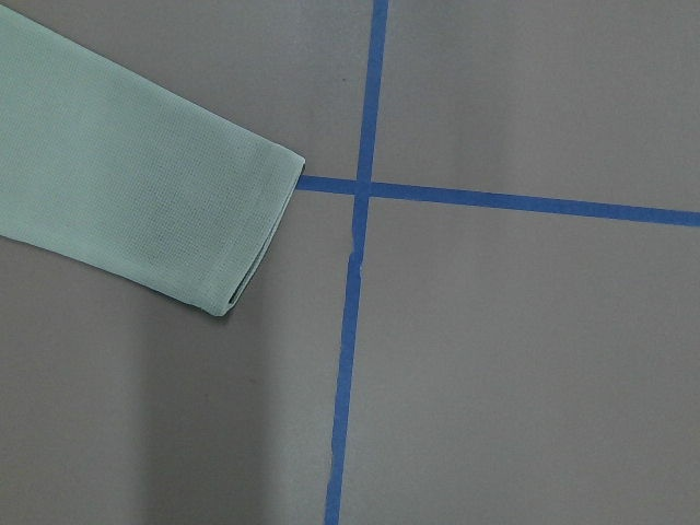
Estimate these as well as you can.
Is point x=316, y=242 nearer than 27 cm to the camera or not?
Answer: No.
Is point x=556, y=480 nearer than 90 cm to the camera or not?
Answer: Yes.
Is point x=69, y=375 nearer than 20 cm to the camera or not?
Answer: No.
Is point x=360, y=334 nearer than 17 cm to the camera or not?
Answer: No.
Is point x=130, y=236 nearer than 20 cm to the camera or not?
Answer: No.
